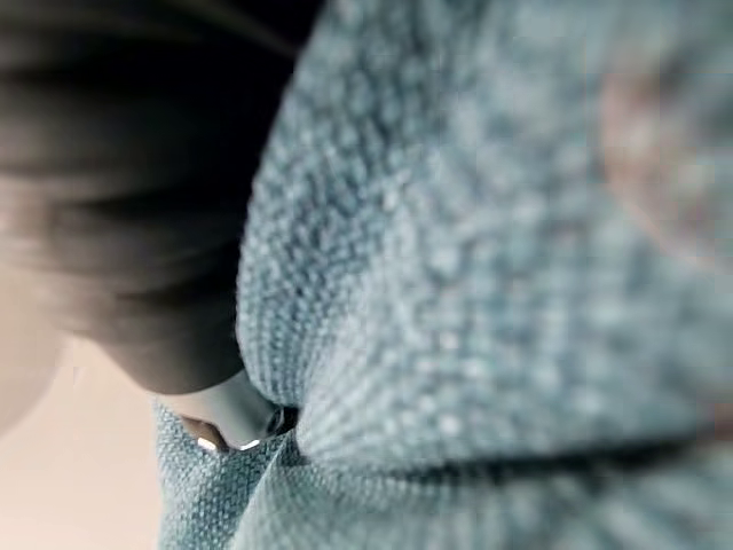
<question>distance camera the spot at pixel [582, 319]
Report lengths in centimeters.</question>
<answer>Roughly 3.2 cm.</answer>
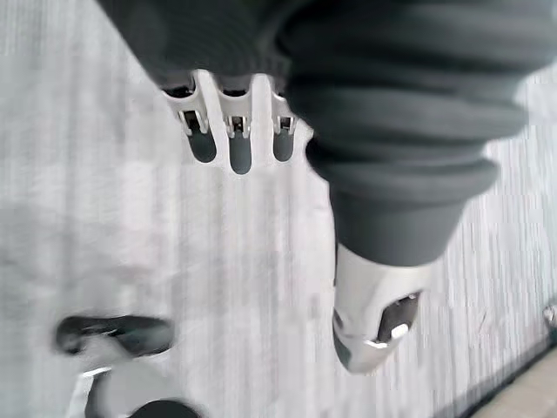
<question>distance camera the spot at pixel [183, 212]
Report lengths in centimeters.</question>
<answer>Roughly 59.4 cm.</answer>
